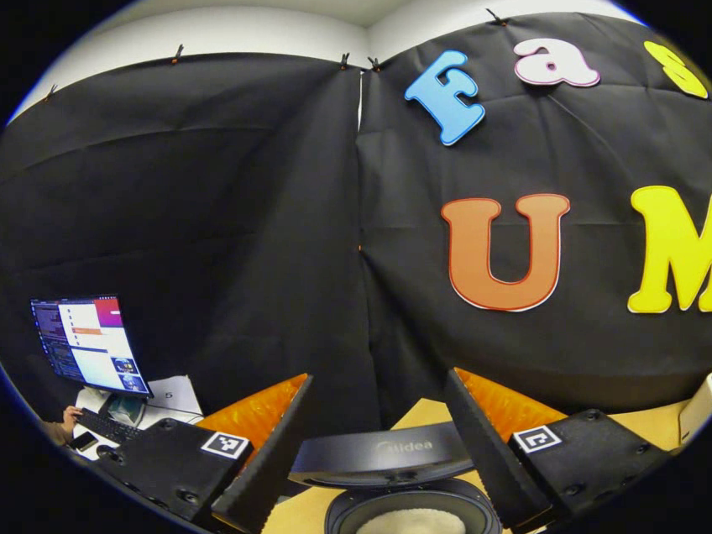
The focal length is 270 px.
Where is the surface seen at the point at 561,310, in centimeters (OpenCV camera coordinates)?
(42.9, 10.8, 43.3)

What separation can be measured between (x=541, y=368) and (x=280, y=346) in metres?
0.730

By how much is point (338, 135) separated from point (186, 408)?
3.629 feet

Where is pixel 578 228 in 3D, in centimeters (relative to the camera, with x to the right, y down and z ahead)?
(44.5, -8.7, 39.5)

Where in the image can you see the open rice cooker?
(412, 517)

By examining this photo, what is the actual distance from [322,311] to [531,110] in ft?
2.803

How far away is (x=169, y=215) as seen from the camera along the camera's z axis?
600 mm

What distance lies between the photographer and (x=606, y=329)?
349mm

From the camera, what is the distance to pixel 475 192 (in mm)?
574

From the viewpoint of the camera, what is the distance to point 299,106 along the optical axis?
70.9cm

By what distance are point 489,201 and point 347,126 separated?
1.861 ft

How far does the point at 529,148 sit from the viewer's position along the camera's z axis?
448 mm

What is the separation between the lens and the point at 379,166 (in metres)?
0.770

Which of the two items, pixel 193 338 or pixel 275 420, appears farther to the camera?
pixel 193 338

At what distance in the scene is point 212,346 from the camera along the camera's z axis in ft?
2.427

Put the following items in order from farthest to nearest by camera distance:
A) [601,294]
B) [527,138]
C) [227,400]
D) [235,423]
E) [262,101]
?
[227,400], [262,101], [527,138], [601,294], [235,423]

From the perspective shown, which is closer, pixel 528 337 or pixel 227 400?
pixel 528 337

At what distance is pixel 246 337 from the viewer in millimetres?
765
